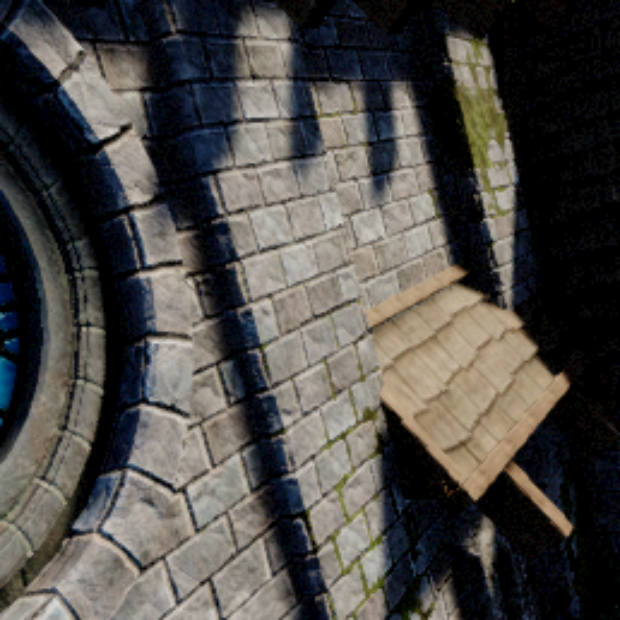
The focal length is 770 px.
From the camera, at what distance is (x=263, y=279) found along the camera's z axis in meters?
3.29

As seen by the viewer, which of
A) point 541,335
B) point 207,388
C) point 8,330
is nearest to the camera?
point 8,330

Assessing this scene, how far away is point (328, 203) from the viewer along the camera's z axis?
12.6 ft

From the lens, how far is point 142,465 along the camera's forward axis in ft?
8.68

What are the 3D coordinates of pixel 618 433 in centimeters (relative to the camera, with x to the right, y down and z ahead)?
(213, 89, 565)

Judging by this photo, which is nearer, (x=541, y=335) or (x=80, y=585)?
(x=80, y=585)

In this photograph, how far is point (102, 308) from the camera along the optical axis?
2.76m

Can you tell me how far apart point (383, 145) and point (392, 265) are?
772 millimetres

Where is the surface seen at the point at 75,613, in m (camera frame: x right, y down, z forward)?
(-0.74, 0.96, 2.31)

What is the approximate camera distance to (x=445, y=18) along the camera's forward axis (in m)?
5.55

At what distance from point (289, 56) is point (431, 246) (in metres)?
1.97

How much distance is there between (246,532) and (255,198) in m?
1.41

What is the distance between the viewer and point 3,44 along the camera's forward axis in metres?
2.47

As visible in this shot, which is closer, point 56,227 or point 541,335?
point 56,227

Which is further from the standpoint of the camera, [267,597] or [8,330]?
[267,597]

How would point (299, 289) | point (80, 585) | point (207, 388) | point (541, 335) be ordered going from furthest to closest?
1. point (541, 335)
2. point (299, 289)
3. point (207, 388)
4. point (80, 585)

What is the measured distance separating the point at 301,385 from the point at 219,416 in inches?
18.5

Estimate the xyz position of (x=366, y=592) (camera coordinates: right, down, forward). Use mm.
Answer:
(245, 1328, 3601)

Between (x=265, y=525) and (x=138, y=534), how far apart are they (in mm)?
777

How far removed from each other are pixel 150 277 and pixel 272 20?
1.56m

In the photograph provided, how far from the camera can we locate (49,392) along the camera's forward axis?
8.41 feet

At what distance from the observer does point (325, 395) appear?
3564 millimetres

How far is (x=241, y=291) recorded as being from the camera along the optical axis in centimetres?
318
